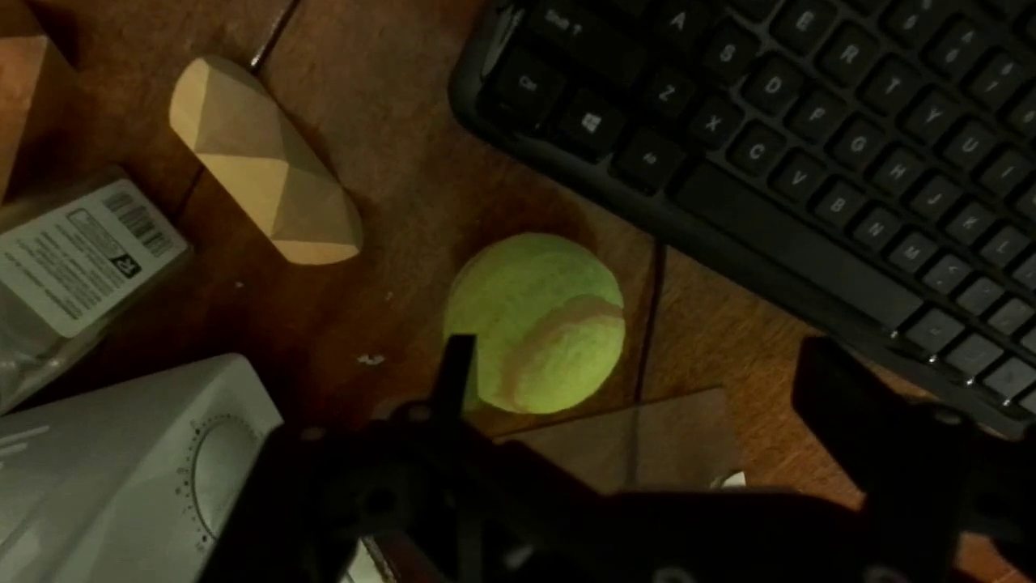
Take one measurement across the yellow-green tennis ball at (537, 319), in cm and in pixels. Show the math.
True span ≈ 5.8 cm
Edge pixels: (496, 243), (581, 401)
Apparent span = √((581 - 496)² + (401 - 243)²) = 179 px
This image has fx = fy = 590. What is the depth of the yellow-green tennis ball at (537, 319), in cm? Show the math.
Distance from the camera = focal length · true span / apparent span = 590 · 5.8 / 179 = 19.1 cm
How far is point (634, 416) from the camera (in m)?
0.266
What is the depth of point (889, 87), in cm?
19.2
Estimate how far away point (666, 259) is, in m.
0.235
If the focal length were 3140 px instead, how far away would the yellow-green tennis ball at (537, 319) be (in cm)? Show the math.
Distance from the camera = focal length · true span / apparent span = 3140 · 5.8 / 179 = 101.7 cm
